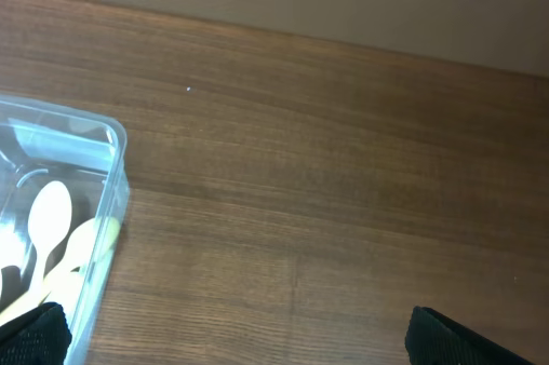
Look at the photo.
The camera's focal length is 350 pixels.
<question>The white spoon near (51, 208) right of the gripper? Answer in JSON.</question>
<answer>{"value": false}</answer>
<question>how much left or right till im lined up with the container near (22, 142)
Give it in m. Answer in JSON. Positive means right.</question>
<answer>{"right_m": -0.193}</answer>
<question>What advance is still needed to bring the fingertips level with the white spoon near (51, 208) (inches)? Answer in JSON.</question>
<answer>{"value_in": 8.2}</answer>
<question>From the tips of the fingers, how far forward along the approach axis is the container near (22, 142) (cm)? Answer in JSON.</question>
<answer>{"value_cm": 22.8}</answer>
